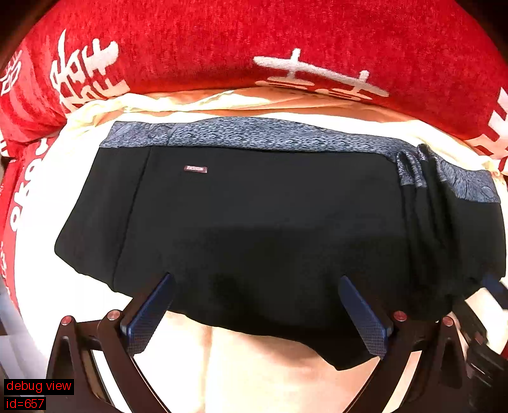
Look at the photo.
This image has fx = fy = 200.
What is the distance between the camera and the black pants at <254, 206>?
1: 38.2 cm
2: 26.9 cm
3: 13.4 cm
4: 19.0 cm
4
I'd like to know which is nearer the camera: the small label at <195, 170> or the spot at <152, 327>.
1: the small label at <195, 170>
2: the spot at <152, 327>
2
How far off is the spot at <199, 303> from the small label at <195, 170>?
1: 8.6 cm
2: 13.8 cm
2
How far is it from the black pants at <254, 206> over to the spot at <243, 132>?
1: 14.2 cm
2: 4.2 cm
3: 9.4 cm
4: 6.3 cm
3
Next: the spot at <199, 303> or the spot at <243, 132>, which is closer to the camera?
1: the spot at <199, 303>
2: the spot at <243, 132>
1
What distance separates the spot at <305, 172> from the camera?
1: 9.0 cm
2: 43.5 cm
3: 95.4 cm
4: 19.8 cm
4
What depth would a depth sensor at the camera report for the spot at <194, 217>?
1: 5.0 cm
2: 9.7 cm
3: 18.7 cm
3
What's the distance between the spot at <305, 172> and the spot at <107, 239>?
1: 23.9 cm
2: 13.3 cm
1
